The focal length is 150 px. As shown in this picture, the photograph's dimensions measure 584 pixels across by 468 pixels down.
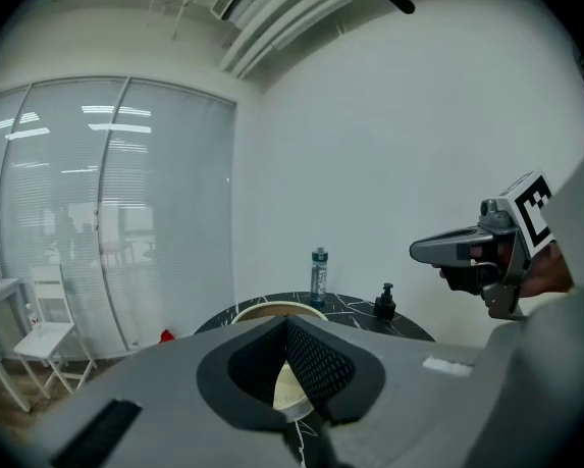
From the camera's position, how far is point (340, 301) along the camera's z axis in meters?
0.692

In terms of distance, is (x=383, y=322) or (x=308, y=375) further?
(x=383, y=322)

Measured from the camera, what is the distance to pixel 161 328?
3.075 feet

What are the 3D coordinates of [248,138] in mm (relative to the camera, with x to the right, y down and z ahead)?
(-440, -982, 1390)

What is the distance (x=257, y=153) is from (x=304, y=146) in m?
0.614

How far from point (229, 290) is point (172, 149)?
1366mm

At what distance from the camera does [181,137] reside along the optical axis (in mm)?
996

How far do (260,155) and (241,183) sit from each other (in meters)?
0.332

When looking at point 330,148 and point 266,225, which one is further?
point 266,225

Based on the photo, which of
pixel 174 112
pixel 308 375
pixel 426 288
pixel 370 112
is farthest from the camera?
pixel 174 112

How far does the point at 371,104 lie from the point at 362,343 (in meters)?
1.092

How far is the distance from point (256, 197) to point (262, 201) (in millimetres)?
113

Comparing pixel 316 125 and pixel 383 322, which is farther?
pixel 316 125

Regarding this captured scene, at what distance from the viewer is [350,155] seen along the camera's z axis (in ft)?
2.654

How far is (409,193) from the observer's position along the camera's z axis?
61.3 cm

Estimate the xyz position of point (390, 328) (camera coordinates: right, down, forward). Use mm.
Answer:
(363, 343, 455)

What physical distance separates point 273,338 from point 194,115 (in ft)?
5.589

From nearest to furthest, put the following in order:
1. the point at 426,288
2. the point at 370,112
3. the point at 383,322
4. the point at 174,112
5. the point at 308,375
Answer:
the point at 308,375
the point at 383,322
the point at 426,288
the point at 370,112
the point at 174,112

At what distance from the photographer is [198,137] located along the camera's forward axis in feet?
3.581

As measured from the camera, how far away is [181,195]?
1064 millimetres

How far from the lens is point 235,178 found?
4.428ft

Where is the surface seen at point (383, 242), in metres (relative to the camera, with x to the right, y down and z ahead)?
(0.459, 0.040, 0.708)

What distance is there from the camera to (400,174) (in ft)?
2.081
